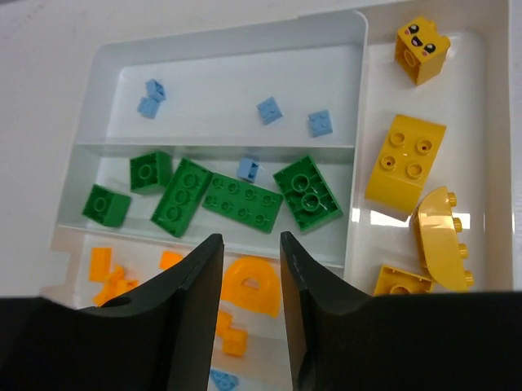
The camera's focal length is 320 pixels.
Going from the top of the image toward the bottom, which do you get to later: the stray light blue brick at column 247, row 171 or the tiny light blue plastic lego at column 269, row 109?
the stray light blue brick
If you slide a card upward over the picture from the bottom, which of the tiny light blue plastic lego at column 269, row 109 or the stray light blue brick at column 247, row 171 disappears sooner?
the stray light blue brick
